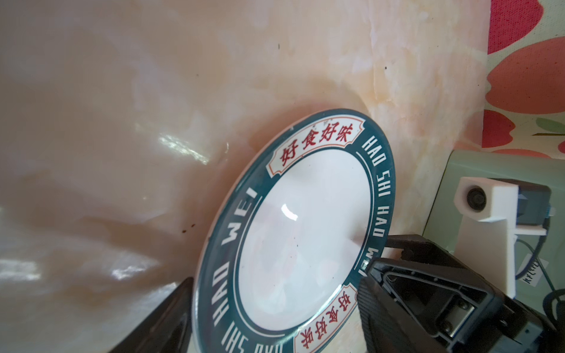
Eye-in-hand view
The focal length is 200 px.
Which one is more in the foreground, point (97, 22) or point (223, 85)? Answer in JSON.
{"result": "point (97, 22)"}
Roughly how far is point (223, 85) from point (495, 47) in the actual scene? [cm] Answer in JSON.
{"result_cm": 49.8}
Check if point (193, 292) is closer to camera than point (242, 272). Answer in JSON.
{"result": true}
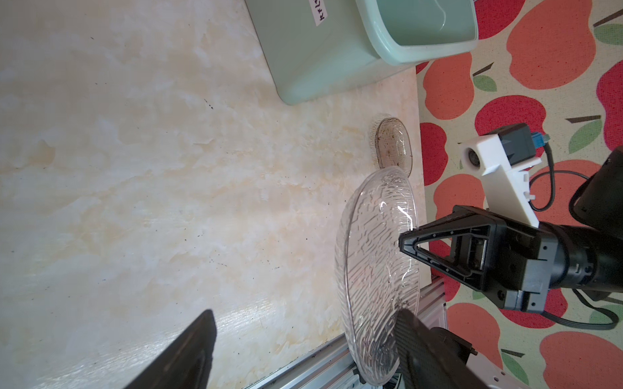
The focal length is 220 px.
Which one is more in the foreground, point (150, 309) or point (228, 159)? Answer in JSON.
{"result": "point (150, 309)"}
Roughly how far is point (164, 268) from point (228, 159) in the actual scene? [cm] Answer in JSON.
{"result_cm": 14.1}
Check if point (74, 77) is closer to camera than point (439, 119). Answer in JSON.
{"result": true}
